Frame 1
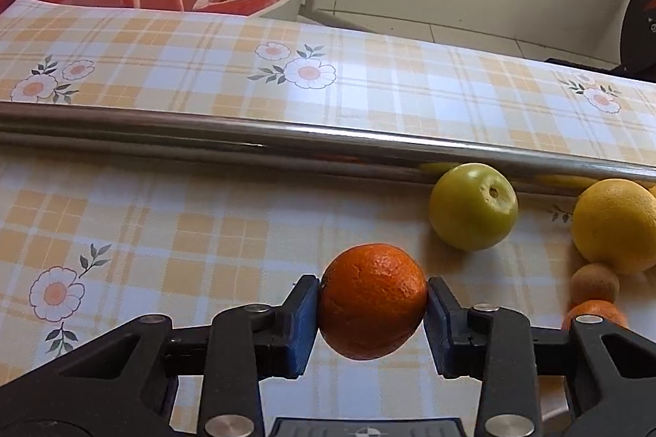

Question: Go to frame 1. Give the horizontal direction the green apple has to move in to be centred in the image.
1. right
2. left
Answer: 2. left

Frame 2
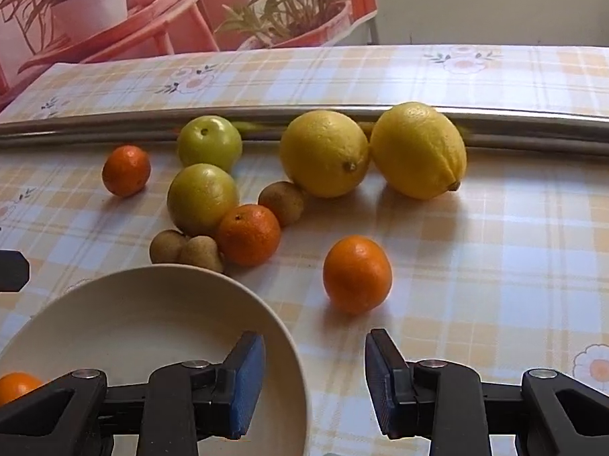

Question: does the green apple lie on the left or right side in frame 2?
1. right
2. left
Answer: 2. left

